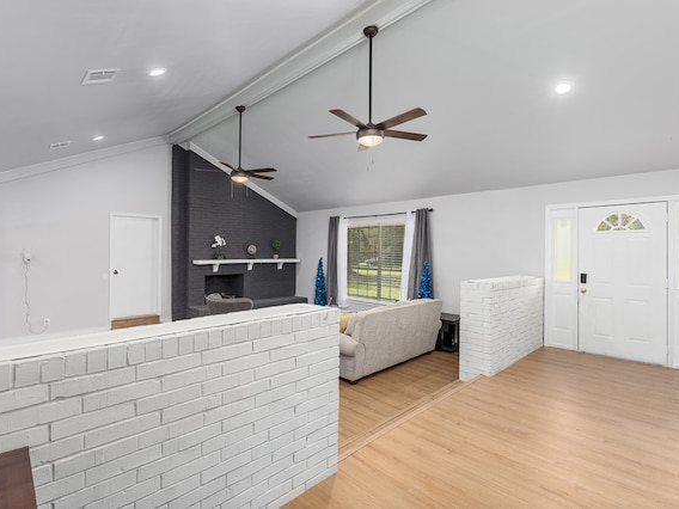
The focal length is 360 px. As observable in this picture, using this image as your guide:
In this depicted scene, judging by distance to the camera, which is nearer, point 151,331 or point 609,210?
point 151,331

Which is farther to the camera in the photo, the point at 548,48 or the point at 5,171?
the point at 5,171

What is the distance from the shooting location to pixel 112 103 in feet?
12.4

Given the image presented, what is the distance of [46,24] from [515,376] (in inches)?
191

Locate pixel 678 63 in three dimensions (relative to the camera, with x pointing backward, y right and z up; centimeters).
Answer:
(-303, 281, 158)

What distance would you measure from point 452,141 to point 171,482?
4.65 m

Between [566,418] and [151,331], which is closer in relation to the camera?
[151,331]

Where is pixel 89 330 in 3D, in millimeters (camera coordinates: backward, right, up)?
(-6096, -4218, -1277)

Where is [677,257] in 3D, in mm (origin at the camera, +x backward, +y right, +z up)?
(-4368, 4027, -35)

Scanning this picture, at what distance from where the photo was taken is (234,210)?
781 cm

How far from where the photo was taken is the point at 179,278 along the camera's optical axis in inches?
278

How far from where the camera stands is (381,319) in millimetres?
4289

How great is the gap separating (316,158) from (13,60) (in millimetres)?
4319

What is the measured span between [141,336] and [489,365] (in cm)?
365

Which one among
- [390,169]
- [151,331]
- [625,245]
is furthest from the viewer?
[390,169]

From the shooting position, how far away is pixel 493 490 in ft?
7.02

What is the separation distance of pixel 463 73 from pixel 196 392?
12.1 feet

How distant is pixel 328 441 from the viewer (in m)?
2.19

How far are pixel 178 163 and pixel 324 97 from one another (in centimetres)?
378

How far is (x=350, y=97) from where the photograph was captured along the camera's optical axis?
4477 mm

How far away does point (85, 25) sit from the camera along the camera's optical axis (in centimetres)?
211

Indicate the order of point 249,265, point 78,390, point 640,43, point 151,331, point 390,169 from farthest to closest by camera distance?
point 249,265 → point 390,169 → point 640,43 → point 151,331 → point 78,390

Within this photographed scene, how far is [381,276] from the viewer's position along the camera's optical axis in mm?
7452
